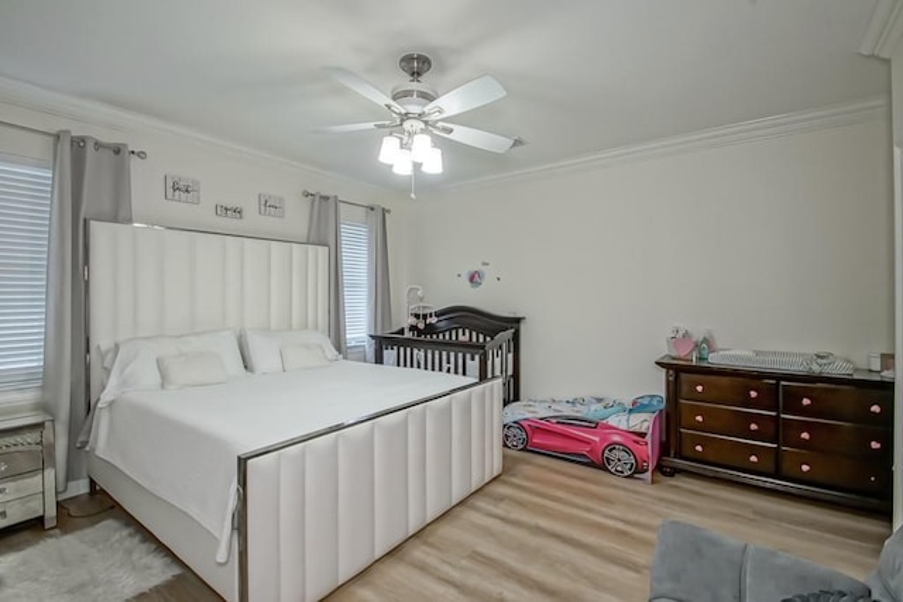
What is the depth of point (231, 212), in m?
3.549
